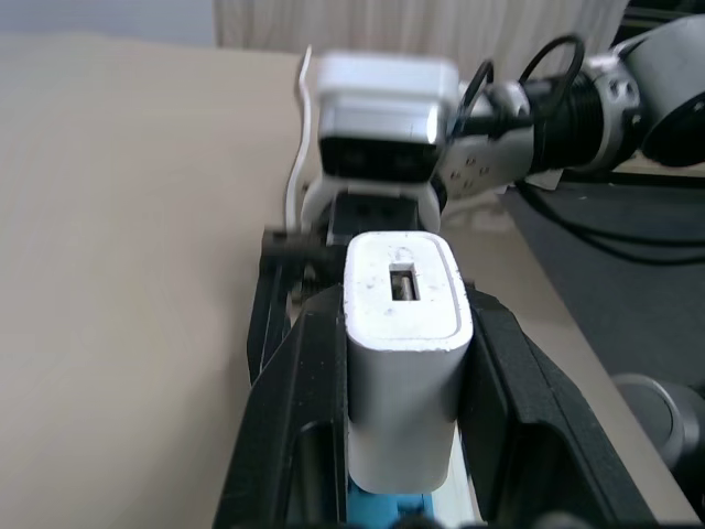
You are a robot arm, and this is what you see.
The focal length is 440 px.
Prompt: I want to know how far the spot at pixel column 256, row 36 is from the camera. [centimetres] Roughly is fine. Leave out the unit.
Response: 113

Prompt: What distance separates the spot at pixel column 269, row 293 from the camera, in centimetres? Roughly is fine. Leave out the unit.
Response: 18

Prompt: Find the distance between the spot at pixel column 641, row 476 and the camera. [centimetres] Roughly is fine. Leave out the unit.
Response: 18

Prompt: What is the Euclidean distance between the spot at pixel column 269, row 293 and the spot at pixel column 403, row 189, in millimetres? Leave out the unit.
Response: 70

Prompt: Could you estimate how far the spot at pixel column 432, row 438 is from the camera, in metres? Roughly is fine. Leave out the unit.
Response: 0.08

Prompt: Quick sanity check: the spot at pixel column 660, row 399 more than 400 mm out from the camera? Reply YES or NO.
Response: NO

